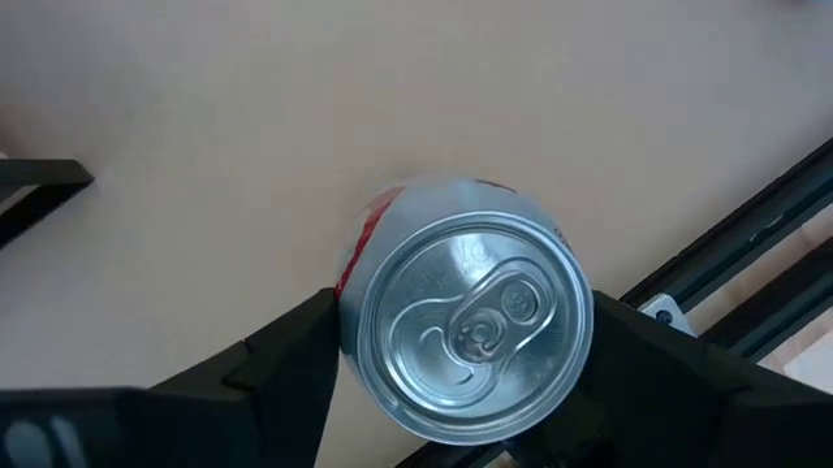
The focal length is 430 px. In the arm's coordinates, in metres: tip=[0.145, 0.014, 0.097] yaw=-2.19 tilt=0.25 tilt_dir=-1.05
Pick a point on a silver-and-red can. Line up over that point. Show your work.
Silver-and-red can: pixel (464, 324)
Spot straight below the gripper: (460, 309)
Offset right in the image ≈ -0.003 m
Offset up in the image ≈ 0.001 m
Image right, in the arm's axes = (cos(yaw), sin(yaw)) = (cos(-2.19), sin(-2.19)) = (-0.580, -0.814)
Image up, in the arm's axes = (-sin(yaw), cos(yaw)) = (0.814, -0.580)
Move = offset right × image right + offset up × image up = -0.003 × (-0.580, -0.814) + 0.001 × (0.814, -0.580) = (0.003, 0.002) m
Target = tip + move = (0.145, 0.014) + (0.003, 0.002) = (0.148, 0.016) m
Distance to move = √(0.003² + 0.002²) = 0.004 m
Lined up already (within 0.02 m)? 0.004 < 0.02, so yes
